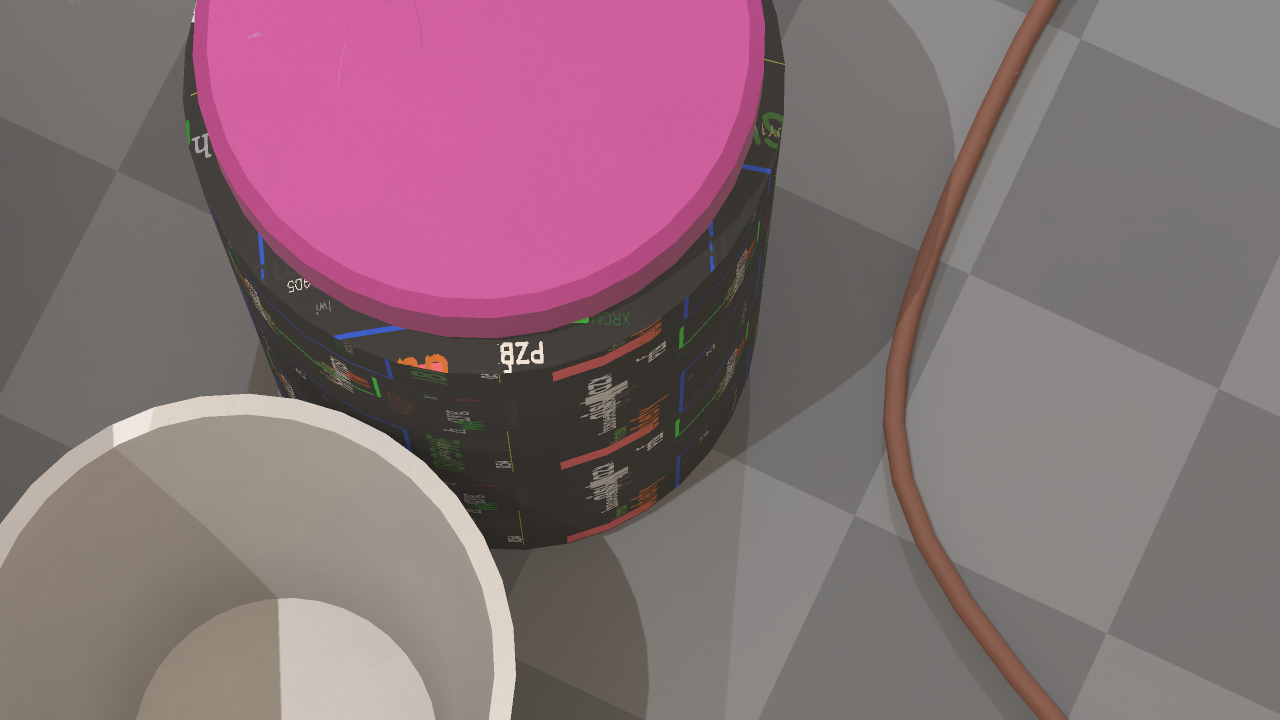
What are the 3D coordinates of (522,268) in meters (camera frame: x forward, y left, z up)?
(0.522, 0.015, 0.012)

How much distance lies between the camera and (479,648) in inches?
23.34

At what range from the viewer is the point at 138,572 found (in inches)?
24.68

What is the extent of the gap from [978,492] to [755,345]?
0.143 feet

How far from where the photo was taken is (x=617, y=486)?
0.633 metres

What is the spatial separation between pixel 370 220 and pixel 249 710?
157 mm

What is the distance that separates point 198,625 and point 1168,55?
18.5 cm

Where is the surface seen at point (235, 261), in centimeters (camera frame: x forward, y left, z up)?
(55.6, 5.4, 1.3)

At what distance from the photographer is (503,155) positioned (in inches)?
20.69

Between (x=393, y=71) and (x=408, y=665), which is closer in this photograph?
(x=393, y=71)

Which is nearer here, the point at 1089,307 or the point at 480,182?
the point at 480,182

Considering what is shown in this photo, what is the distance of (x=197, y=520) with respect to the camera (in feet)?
2.040

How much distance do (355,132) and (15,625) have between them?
0.352 feet

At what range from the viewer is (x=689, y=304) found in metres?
0.547

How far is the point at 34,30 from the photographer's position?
68.9 cm

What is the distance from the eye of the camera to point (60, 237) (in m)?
0.681

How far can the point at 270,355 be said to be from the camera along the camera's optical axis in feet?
2.014

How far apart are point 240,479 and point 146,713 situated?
0.066 meters

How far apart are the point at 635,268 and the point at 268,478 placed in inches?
4.13

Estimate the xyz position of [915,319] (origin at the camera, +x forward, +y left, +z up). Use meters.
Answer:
(0.675, -0.045, 0.007)

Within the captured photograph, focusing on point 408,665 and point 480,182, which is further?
point 408,665
